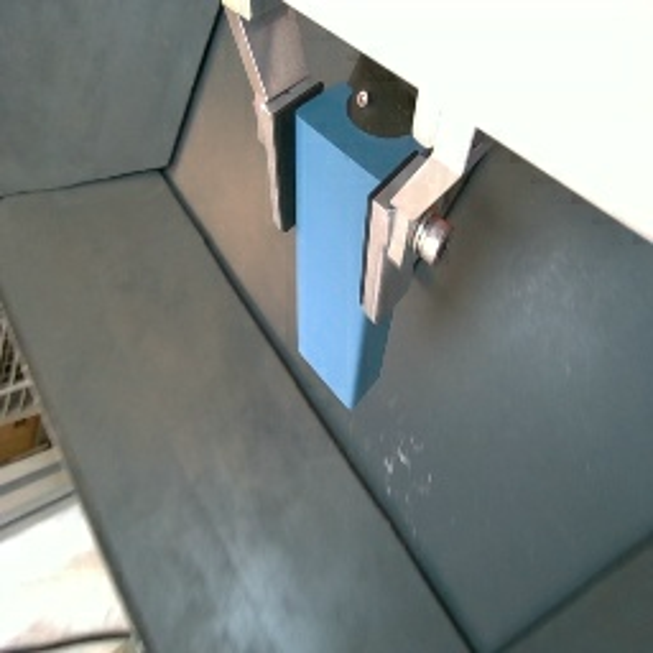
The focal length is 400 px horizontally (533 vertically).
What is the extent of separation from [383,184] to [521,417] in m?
0.23

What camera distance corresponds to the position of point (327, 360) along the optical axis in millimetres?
181

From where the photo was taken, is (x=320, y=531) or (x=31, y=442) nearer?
(x=320, y=531)

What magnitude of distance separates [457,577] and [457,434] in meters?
0.09

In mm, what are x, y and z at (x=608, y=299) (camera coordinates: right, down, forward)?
(186, -13, 253)

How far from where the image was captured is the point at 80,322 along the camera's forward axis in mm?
420

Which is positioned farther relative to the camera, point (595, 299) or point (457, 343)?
point (457, 343)

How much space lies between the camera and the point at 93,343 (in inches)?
16.21

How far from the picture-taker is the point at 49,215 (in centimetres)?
46.8

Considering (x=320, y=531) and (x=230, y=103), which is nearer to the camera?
(x=320, y=531)

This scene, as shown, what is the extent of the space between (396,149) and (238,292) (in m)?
0.33

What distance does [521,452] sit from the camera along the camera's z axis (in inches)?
11.42

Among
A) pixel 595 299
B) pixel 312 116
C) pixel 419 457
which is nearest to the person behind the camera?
pixel 312 116

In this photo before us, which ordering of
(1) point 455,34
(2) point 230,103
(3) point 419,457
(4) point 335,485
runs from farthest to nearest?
1. (2) point 230,103
2. (4) point 335,485
3. (3) point 419,457
4. (1) point 455,34

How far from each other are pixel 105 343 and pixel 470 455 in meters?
0.36

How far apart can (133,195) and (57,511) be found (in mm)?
280

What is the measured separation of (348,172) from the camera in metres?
0.12

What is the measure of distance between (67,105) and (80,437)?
0.28 m

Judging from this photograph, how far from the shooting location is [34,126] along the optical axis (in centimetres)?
44.8

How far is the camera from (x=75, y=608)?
0.40 metres

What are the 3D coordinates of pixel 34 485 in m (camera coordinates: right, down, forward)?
(-0.289, 0.122, 0.400)

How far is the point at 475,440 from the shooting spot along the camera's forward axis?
308 mm

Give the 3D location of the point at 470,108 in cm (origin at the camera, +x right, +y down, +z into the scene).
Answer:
(2.7, -2.9, 6.9)
